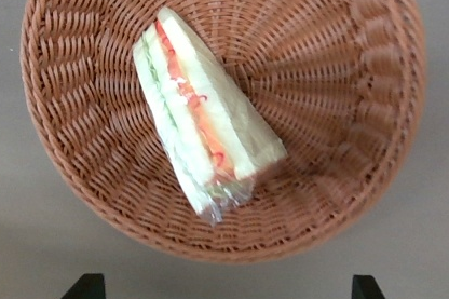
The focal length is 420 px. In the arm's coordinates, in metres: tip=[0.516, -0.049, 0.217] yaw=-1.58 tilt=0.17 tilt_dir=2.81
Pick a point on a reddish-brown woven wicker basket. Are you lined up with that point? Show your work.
Reddish-brown woven wicker basket: at (368, 24)
Spot straight below the gripper: (250, 184)
Offset right in the image: about 0.082 m
Offset up in the image: about 0.089 m
Image right, in the arm's axes = (cos(yaw), sin(yaw)) = (cos(-1.58), sin(-1.58)) = (-0.009, -1.000)
Image up, in the arm's axes = (-sin(yaw), cos(yaw)) = (1.000, -0.009)
Move = offset right * image right + offset up * image up = 0.082 * (-0.009, -1.000) + 0.089 * (1.000, -0.009) = (0.088, -0.083) m
New position = tip + move = (0.516, -0.049) + (0.088, -0.083) = (0.604, -0.132) m
Distance to move = sqrt(0.088^2 + (-0.083)^2) = 0.121 m
Lined up (within 0.02 m)? 0.121 >= 0.02, so no
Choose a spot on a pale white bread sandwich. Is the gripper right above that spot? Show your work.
Pale white bread sandwich: at (204, 125)
Spot straight below the gripper: (250, 184)
Offset right in the image: about -0.030 m
Offset up in the image: about 0.031 m
Image right, in the arm's axes = (cos(yaw), sin(yaw)) = (cos(-1.58), sin(-1.58)) = (-0.009, -1.000)
Image up, in the arm's axes = (-sin(yaw), cos(yaw)) = (1.000, -0.009)
Move = offset right * image right + offset up * image up = -0.030 * (-0.009, -1.000) + 0.031 * (1.000, -0.009) = (0.031, 0.030) m
New position = tip + move = (0.516, -0.049) + (0.031, 0.030) = (0.547, -0.019) m
Distance to move = sqrt(0.031^2 + 0.030^2) = 0.043 m
Lined up (within 0.02 m)? 0.043 >= 0.02, so no
